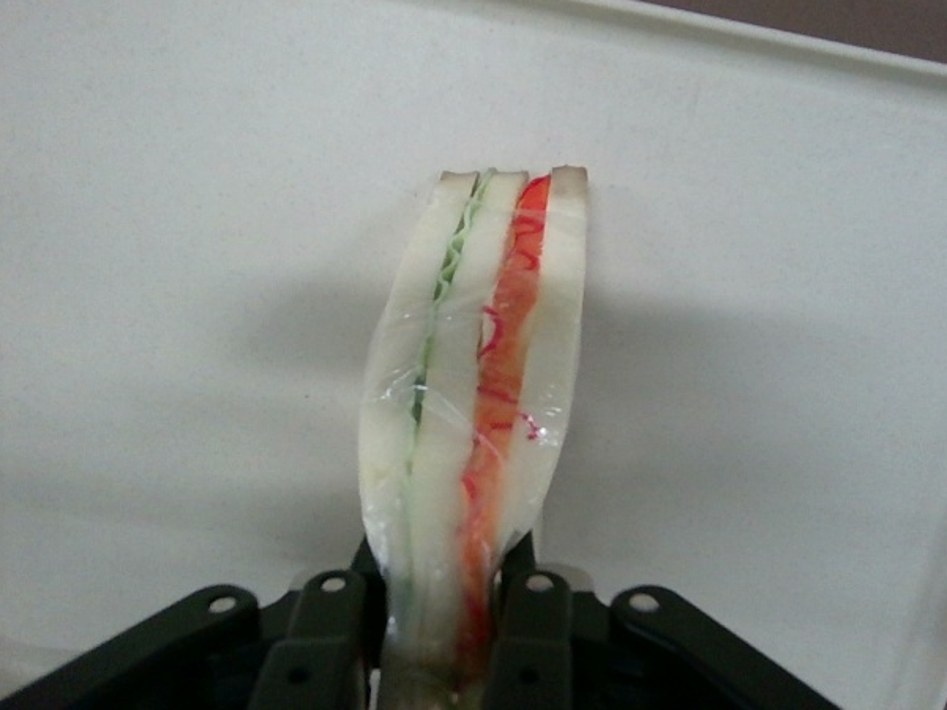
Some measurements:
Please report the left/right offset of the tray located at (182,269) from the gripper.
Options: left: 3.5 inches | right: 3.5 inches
left: 3.5 inches

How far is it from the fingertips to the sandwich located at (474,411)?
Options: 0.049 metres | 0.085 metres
0.049 metres

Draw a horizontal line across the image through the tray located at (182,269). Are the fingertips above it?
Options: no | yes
no

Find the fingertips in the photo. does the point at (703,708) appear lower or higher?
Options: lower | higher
lower

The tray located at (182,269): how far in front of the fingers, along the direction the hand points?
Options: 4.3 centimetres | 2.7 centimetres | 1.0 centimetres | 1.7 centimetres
4.3 centimetres

